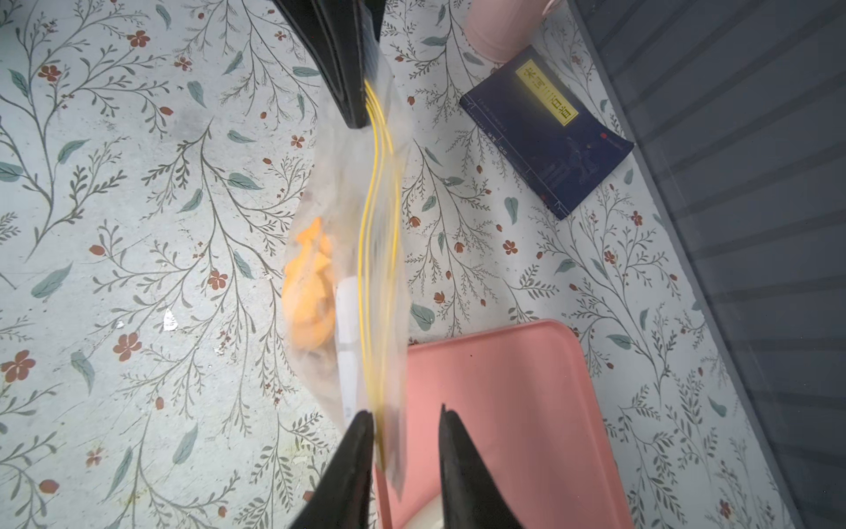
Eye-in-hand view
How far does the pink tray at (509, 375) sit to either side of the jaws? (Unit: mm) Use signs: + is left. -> -93
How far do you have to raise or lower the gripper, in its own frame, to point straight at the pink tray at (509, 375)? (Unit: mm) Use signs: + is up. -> -131
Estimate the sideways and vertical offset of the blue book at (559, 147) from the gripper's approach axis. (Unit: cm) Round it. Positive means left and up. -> (-18, 4)
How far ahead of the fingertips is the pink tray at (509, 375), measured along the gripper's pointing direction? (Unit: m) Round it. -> 0.15
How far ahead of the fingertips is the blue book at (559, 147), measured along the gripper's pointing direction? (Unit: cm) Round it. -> 31
